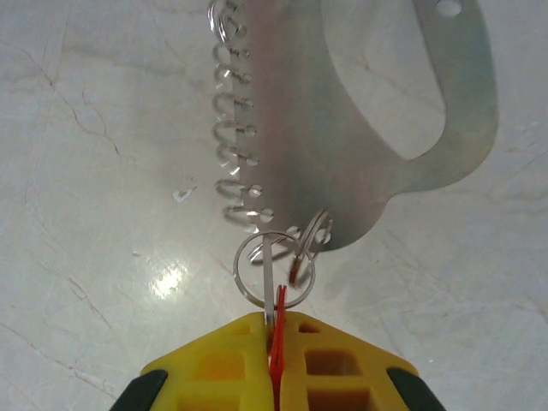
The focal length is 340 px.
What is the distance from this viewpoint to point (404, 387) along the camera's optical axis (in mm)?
57

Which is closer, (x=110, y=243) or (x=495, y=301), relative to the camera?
(x=495, y=301)

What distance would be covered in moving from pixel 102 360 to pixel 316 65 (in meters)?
0.164

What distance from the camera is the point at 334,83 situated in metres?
0.133

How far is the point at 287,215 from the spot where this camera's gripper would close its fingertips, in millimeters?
54

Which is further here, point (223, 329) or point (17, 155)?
point (17, 155)

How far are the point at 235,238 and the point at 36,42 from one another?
0.141m

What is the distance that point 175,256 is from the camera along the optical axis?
149 mm

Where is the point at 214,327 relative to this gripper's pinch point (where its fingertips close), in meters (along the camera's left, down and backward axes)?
(0.026, 0.017, -0.053)

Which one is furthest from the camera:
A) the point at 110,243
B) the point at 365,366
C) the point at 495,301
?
the point at 110,243

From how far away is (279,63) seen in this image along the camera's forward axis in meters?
0.137

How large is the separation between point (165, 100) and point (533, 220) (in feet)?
0.501

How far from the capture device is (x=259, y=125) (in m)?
0.138

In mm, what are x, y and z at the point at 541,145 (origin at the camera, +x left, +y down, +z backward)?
(-96, -22, -118)

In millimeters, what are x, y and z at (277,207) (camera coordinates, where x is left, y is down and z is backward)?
(-3, 0, -137)

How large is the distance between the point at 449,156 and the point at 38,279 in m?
0.194

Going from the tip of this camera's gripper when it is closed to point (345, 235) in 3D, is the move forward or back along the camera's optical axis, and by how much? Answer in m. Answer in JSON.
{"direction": "forward", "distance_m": 0.039}

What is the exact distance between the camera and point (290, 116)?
0.445 feet

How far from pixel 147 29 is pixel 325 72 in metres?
0.084

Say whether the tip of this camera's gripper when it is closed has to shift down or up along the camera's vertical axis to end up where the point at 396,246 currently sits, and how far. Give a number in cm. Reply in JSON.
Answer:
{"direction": "up", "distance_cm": 2.0}

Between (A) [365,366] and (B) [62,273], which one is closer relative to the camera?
(A) [365,366]

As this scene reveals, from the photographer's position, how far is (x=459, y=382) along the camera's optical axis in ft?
0.408

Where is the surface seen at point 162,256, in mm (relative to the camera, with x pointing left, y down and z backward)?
(48, 22, -151)

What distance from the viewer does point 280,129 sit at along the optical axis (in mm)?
136

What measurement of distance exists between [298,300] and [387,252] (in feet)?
0.129

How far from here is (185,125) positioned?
148 millimetres

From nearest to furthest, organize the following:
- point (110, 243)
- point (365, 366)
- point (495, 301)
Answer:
1. point (365, 366)
2. point (495, 301)
3. point (110, 243)
